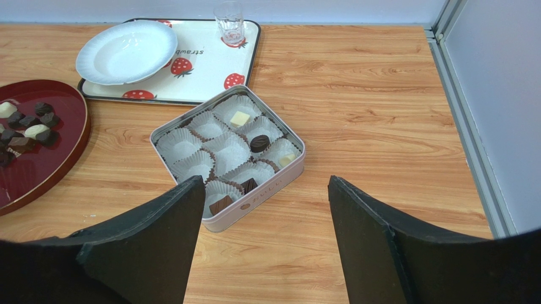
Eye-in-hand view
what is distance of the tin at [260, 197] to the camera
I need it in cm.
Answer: Somewhere near 39.5 centimetres.
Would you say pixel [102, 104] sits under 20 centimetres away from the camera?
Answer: No.
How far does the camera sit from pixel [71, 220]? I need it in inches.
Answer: 16.4 inches.
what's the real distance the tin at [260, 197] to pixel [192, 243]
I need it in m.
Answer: 0.271 metres or so.
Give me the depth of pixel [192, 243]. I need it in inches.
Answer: It's about 5.0 inches away.
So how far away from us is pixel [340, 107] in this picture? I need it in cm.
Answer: 50.7 centimetres from the camera.
